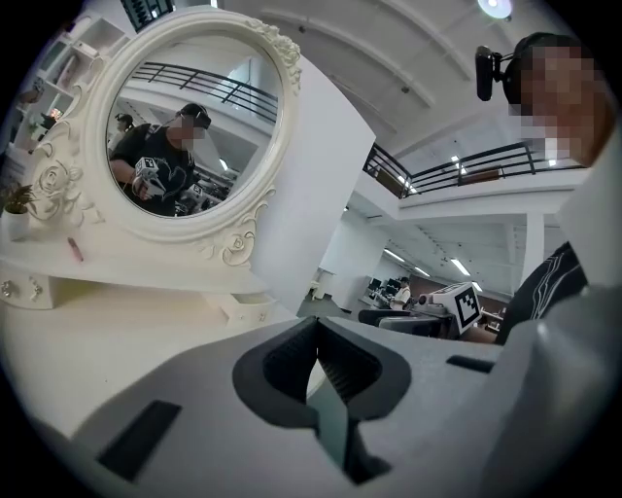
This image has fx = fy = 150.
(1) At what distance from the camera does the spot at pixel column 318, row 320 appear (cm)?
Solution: 10.0 centimeters
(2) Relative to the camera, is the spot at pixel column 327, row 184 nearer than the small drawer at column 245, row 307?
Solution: no
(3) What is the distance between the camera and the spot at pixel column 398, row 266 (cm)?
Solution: 495.9 centimeters
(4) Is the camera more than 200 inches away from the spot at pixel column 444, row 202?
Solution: no
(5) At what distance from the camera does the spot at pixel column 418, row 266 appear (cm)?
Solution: 479.9 centimeters
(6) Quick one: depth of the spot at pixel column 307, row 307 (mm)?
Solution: 2909 millimeters
